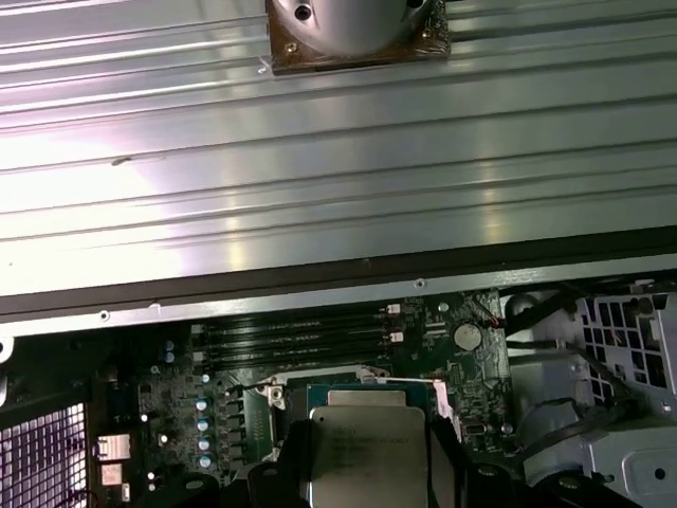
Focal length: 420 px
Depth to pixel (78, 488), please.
About 27.8 cm from the camera.
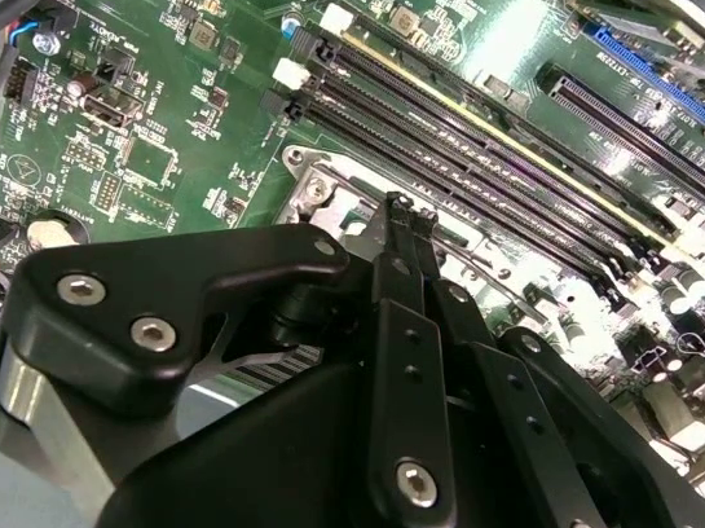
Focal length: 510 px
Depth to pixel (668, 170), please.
About 16.9 cm from the camera.
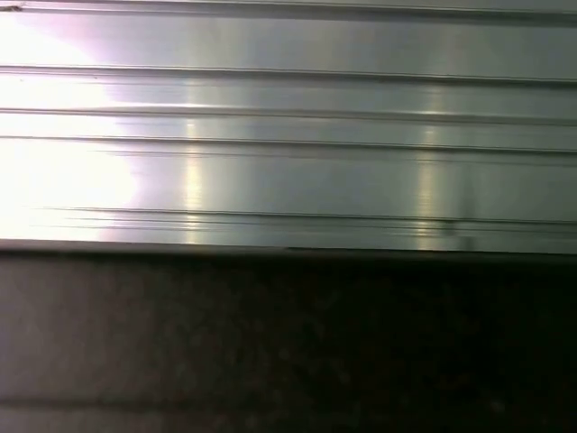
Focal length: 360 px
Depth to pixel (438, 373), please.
About 16.3 cm from the camera.
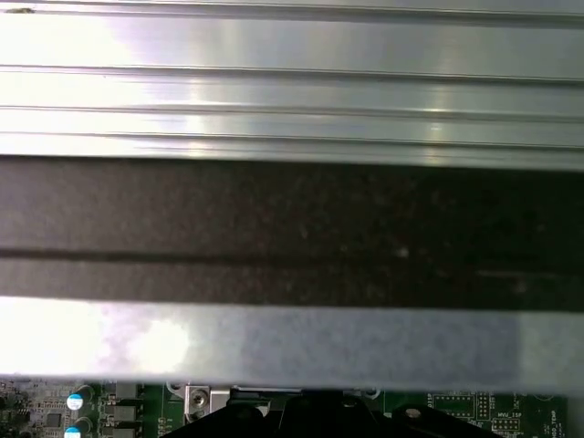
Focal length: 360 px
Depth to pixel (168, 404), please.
About 17.3 cm from the camera.
